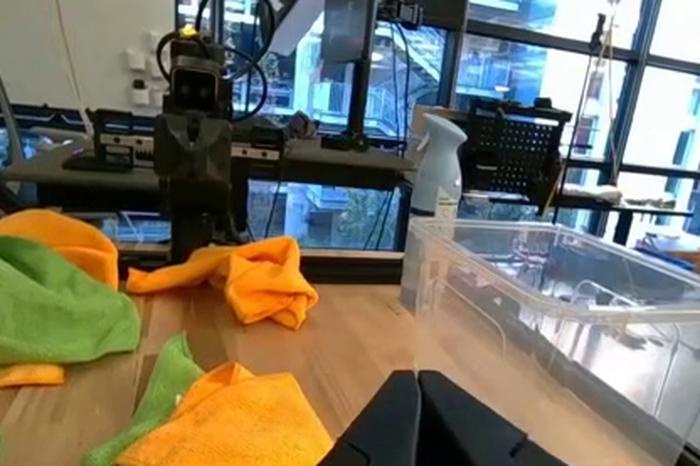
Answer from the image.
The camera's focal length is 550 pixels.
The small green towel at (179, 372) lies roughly 14.6 in from the fingertips.
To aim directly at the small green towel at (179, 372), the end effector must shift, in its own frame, down.
